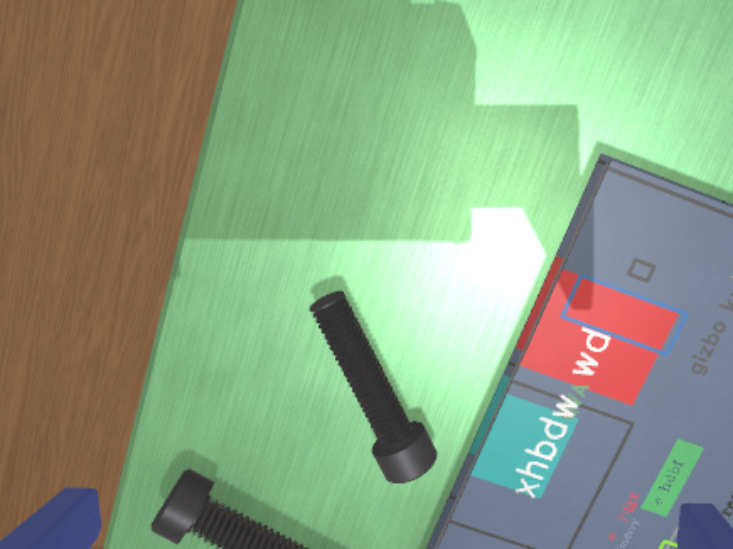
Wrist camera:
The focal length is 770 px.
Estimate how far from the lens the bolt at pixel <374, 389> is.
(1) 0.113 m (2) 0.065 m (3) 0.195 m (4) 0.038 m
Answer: (3)
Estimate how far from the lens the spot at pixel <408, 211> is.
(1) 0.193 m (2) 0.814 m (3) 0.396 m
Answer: (1)
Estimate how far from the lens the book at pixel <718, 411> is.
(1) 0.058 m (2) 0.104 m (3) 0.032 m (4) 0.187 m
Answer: (4)
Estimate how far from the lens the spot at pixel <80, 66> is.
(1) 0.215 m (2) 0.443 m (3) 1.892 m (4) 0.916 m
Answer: (4)
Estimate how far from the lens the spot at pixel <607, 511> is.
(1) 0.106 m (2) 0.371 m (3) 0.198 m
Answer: (3)
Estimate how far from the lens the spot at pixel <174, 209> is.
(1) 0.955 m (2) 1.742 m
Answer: (1)
